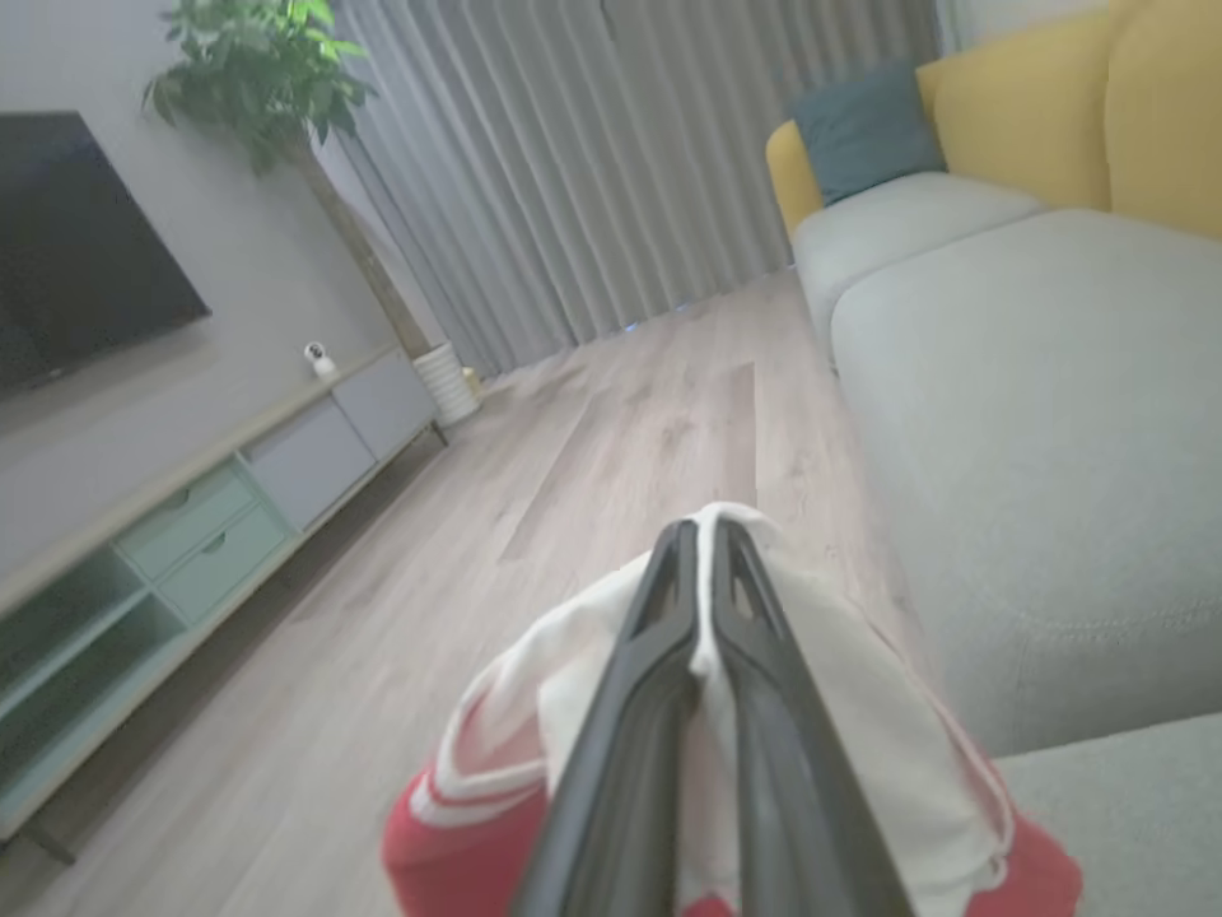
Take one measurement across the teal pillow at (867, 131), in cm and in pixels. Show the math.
True size: about 43.0 cm
Opposite edges: (809, 151), (925, 113)
Apparent size = sqrt((925 - 809)^2 + (151 - 113)^2) = 122 px
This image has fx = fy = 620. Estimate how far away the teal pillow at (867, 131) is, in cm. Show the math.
Depth = focal length * true size / apparent size = 620 * 43.0 / 122 = 218.5 cm
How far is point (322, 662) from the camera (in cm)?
155.3
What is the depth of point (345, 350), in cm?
287.7
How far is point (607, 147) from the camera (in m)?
3.17
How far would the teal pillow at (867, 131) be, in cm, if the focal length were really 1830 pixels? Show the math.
Depth = focal length * true size / apparent size = 1830 * 43.0 / 122 = 645.0 cm
